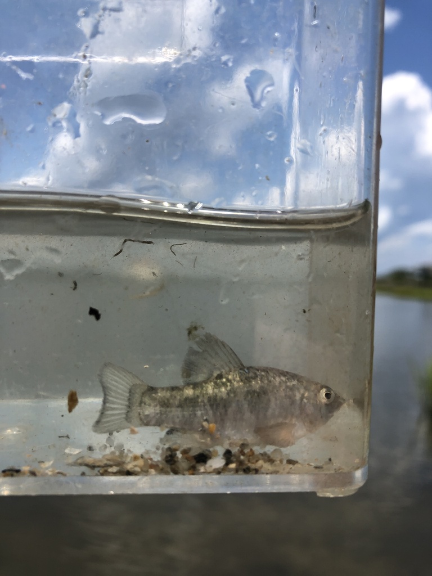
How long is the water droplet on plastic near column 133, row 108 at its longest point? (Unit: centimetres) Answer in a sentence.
The length of the water droplet on plastic near column 133, row 108 is about 1.3 centimetres.

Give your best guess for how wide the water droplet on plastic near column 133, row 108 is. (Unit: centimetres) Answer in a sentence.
The real width of the water droplet on plastic near column 133, row 108 is roughly 0.5 centimetres.

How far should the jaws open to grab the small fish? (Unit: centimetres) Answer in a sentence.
The span of the small fish from edge to edge is 1.6 centimetres.

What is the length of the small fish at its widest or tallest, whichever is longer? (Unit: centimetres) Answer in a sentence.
Taking its longest dimension, the small fish measures about 4.4 centimetres.

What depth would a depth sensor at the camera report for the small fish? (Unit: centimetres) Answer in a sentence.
From the lens, the small fish is about 10.4 centimetres away.

